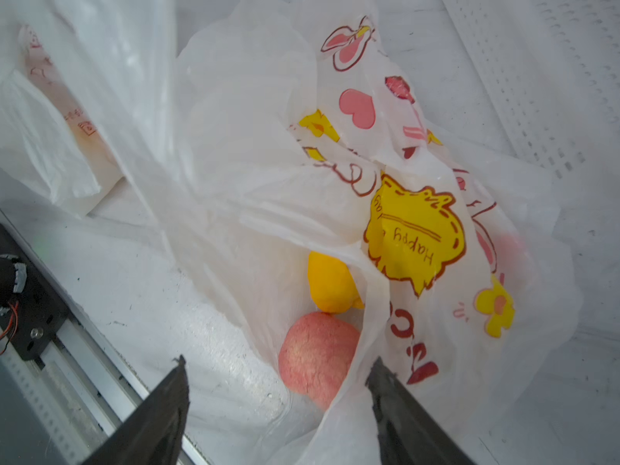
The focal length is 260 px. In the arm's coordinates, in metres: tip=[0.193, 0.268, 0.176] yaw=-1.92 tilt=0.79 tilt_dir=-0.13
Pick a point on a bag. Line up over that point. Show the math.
Bag: at (33, 130)
Going straight down, the gripper lands at: (309, 351)
Gap right in the image ≈ -0.247 m
Gap up in the image ≈ 0.174 m
Image right, in the arm's axes = (cos(yaw), sin(yaw)) = (cos(-1.92), sin(-1.92)) = (-0.342, -0.940)
Image up, in the arm's axes = (-sin(yaw), cos(yaw)) = (0.940, -0.342)
Move = gap right × image right + gap up × image up = -0.247 × (-0.342, -0.940) + 0.174 × (0.940, -0.342) = (0.248, 0.173) m
New position = tip + move = (0.193, 0.268) + (0.248, 0.173) = (0.441, 0.441) m
Length of the move = √(0.248² + 0.173²) = 0.302 m
Lined up before the move (within 0.02 m)? 0.302 ≥ 0.02, so no
